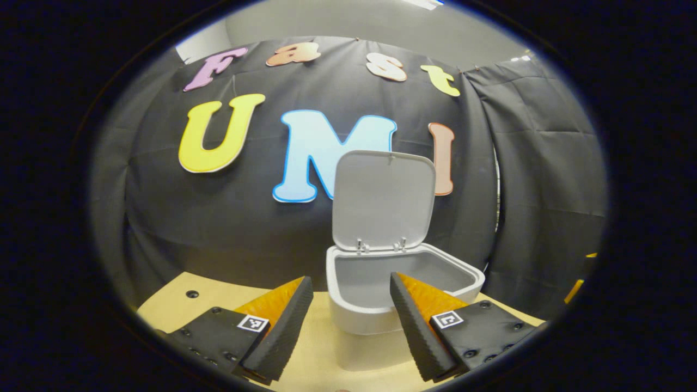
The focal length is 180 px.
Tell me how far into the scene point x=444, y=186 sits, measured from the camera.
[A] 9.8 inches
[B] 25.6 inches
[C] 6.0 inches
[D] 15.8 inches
B
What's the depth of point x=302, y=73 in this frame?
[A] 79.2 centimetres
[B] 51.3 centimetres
B
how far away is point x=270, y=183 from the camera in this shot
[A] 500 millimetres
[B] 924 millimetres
A
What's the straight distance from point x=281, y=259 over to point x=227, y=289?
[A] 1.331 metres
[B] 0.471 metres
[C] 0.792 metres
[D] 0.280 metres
D
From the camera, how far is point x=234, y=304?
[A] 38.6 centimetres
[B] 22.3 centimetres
A
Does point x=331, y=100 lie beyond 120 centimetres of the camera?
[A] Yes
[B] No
B
